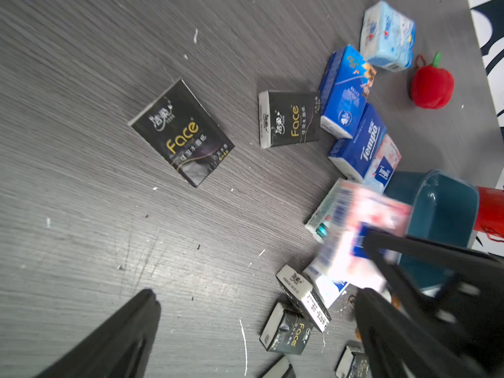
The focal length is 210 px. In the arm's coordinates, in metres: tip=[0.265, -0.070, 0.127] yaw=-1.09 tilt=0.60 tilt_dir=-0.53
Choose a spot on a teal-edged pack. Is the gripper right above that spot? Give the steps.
Teal-edged pack: at (324, 209)
Where the gripper would land: (190, 223)
Error right in the picture ≈ 0.155 m
Error up in the picture ≈ -0.006 m, after correcting for the viewing angle (in raw pixels, the point is above the landing spot)
Picture right, in the arm's axes = (cos(yaw), sin(yaw)) = (cos(-1.09), sin(-1.09)) = (0.462, -0.887)
Picture up, in the arm's axes = (-sin(yaw), cos(yaw)) = (0.887, 0.462)
Move = error right · picture right + error up · picture up = 0.155 · (0.462, -0.887) + (-0.006) · (0.887, 0.462) = (0.066, -0.140) m
Target = tip + move = (0.265, -0.070) + (0.066, -0.140) = (0.331, -0.210) m
Length of the move = √(0.066² + (-0.140)²) = 0.155 m
Lined up (within 0.02 m)? 0.155 ≥ 0.02, so no
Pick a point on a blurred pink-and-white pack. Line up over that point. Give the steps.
Blurred pink-and-white pack: at (366, 212)
Where the gripper would land: (190, 223)
Error right in the picture ≈ 0.109 m
Error up in the picture ≈ 0.019 m
Picture right, in the arm's axes = (cos(yaw), sin(yaw)) = (cos(-1.09), sin(-1.09)) = (0.462, -0.887)
Picture up, in the arm's axes = (-sin(yaw), cos(yaw)) = (0.887, 0.462)
Move = error right · picture right + error up · picture up = 0.109 · (0.462, -0.887) + 0.019 · (0.887, 0.462) = (0.067, -0.088) m
Target = tip + move = (0.265, -0.070) + (0.067, -0.088) = (0.332, -0.158) m
Length of the move = √(0.067² + (-0.088)²) = 0.111 m
Lined up before moving (within 0.02 m)? 0.111 ≥ 0.02, so no
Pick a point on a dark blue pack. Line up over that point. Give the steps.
Dark blue pack: at (345, 92)
Where the gripper would land: (190, 223)
Error right in the picture ≈ 0.154 m
Error up in the picture ≈ 0.115 m
Picture right, in the arm's axes = (cos(yaw), sin(yaw)) = (cos(-1.09), sin(-1.09)) = (0.462, -0.887)
Picture up, in the arm's axes = (-sin(yaw), cos(yaw)) = (0.887, 0.462)
Move = error right · picture right + error up · picture up = 0.154 · (0.462, -0.887) + 0.115 · (0.887, 0.462) = (0.173, -0.083) m
Target = tip + move = (0.265, -0.070) + (0.173, -0.083) = (0.438, -0.153) m
Length of the move = √(0.173² + (-0.083)²) = 0.192 m
Lined up before moving (within 0.02 m)? 0.192 ≥ 0.02, so no
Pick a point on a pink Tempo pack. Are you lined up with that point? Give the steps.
Pink Tempo pack: at (385, 165)
Where the gripper would land: (190, 223)
Error right in the picture ≈ 0.241 m
Error up in the picture ≈ 0.041 m
Picture right, in the arm's axes = (cos(yaw), sin(yaw)) = (cos(-1.09), sin(-1.09)) = (0.462, -0.887)
Picture up, in the arm's axes = (-sin(yaw), cos(yaw)) = (0.887, 0.462)
Move = error right · picture right + error up · picture up = 0.241 · (0.462, -0.887) + 0.041 · (0.887, 0.462) = (0.148, -0.195) m
Target = tip + move = (0.265, -0.070) + (0.148, -0.195) = (0.413, -0.265) m
Length of the move = √(0.148² + (-0.195)²) = 0.245 m
Lined up (within 0.02 m)? 0.245 ≥ 0.02, so no
